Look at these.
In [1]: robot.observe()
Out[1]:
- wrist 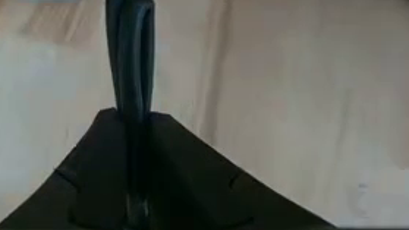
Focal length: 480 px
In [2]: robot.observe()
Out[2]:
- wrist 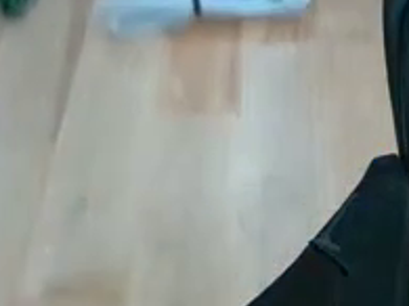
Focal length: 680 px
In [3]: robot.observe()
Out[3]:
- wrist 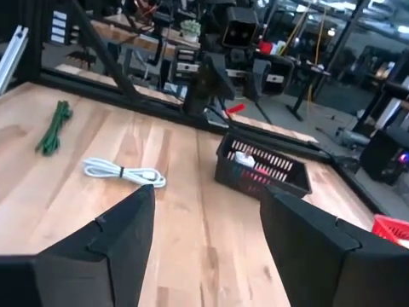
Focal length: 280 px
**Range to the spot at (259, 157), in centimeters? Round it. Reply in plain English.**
Roughly 52 cm from the viewpoint.

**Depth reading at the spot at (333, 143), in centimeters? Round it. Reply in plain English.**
I'd estimate 380 cm.

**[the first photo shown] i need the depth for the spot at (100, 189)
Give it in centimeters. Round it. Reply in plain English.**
Depth: 7 cm.

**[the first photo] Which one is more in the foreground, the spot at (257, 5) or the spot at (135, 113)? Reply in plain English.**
I'd say the spot at (135, 113).

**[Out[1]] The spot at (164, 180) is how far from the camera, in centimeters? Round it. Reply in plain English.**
Close to 9 cm.

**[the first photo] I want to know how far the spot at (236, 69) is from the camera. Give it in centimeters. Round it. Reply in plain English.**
22 cm or so.

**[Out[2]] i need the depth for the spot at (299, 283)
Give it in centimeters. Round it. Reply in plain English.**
About 7 cm from the camera.

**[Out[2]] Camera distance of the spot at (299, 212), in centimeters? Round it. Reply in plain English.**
Around 30 cm.

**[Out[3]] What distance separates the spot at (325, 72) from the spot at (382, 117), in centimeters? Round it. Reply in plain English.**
I'd say 115 cm.

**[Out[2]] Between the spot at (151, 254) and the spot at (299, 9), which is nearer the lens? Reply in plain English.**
the spot at (151, 254)

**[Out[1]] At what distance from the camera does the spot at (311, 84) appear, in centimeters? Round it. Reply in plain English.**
The spot at (311, 84) sits about 22 cm away.

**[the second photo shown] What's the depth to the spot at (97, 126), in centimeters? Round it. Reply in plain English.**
35 cm or so.

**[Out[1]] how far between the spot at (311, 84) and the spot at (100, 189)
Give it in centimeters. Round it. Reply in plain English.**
About 17 cm.

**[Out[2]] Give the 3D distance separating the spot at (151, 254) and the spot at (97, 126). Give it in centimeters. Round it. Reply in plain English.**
About 8 cm, straight-line.

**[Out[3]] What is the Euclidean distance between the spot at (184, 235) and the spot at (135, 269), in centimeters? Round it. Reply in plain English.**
Approximately 26 cm.

